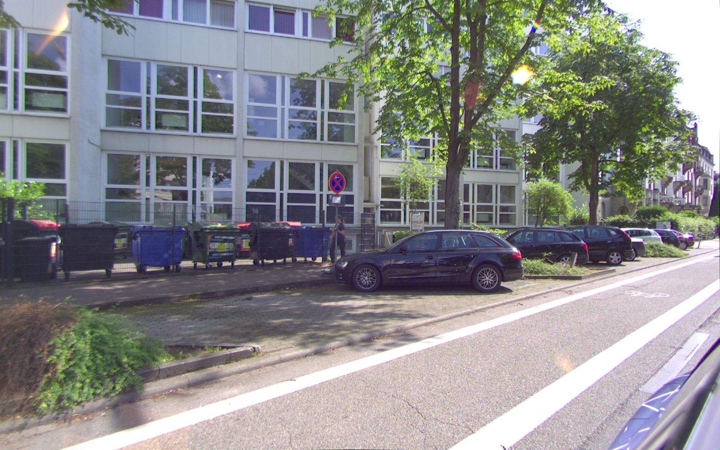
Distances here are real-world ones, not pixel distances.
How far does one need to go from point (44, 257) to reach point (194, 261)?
3706mm

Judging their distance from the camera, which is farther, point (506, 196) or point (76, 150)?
point (506, 196)

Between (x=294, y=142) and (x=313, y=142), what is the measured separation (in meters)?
0.82

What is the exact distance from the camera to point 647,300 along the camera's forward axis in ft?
25.1

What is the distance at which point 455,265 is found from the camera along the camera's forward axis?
8.60m

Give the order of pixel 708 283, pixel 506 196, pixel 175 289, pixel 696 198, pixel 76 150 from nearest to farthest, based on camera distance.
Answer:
pixel 175 289
pixel 708 283
pixel 76 150
pixel 506 196
pixel 696 198

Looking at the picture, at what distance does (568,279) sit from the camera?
10.3 m

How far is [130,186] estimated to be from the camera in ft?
50.2

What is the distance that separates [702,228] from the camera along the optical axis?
35.7m

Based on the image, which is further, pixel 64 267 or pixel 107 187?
pixel 107 187

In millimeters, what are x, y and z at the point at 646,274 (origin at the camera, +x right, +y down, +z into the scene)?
(9271, 1648, 11838)

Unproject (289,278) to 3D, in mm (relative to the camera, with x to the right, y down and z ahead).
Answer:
(-1788, 1514, 10188)

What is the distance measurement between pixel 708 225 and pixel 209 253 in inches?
2019

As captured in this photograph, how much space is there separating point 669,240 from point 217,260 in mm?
22547

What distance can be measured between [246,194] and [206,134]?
294 centimetres

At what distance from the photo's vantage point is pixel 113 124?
639 inches

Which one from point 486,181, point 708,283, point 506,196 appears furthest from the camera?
point 506,196

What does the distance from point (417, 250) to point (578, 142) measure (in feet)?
43.2

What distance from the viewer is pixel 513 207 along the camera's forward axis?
2637cm

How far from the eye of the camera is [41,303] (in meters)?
6.89

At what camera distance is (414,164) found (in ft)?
72.7

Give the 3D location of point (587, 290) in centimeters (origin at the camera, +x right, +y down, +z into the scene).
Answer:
(560, 161, 898)

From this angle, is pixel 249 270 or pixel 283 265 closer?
pixel 249 270
